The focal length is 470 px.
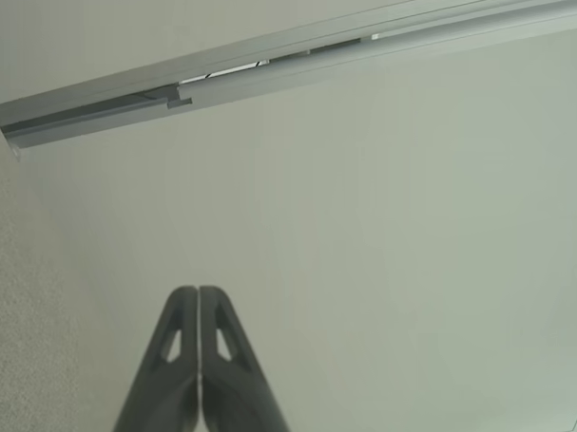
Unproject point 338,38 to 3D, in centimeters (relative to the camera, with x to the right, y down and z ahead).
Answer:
(6.1, -22.2, 61.8)

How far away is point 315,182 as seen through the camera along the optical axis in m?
0.727

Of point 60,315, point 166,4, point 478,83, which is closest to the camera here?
point 60,315

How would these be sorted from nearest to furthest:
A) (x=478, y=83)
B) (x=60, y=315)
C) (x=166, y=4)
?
(x=60, y=315)
(x=166, y=4)
(x=478, y=83)

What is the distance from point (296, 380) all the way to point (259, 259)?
313 mm

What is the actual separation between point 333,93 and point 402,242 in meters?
0.277

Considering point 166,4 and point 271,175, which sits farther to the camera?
point 271,175

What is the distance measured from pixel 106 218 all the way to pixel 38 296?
444 mm

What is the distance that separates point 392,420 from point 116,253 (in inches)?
27.86

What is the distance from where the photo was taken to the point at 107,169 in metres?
0.673

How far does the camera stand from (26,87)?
58.2cm

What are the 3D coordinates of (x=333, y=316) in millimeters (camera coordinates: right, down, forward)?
(78, 183, 869)

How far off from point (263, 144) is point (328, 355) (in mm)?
456

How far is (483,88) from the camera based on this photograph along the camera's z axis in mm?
675

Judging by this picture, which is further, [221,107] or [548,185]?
[548,185]

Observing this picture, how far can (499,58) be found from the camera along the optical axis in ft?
2.138

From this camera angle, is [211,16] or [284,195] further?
[284,195]

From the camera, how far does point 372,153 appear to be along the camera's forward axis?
2.337 ft

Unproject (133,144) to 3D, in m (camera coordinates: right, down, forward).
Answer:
(-0.222, -0.103, 0.657)

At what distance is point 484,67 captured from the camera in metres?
0.658

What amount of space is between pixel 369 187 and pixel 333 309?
242 millimetres

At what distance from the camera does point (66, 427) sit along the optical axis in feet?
0.963

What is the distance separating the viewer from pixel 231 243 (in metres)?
0.768
